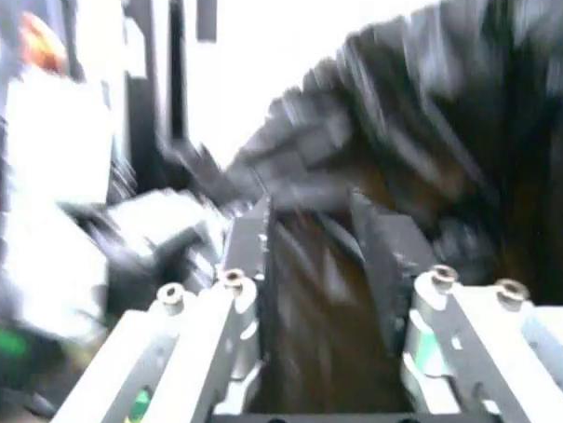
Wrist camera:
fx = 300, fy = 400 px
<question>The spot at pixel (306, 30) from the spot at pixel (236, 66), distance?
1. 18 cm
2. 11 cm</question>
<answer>1.</answer>
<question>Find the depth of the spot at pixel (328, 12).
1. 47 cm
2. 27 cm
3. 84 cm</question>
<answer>1.</answer>
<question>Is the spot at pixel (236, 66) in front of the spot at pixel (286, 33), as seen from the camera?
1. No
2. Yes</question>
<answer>1.</answer>
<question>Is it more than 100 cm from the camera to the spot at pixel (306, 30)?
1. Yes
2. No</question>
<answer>2.</answer>
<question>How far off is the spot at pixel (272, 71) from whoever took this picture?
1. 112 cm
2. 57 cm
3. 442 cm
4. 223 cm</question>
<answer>2.</answer>
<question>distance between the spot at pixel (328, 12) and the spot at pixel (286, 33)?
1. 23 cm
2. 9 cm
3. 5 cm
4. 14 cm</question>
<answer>2.</answer>
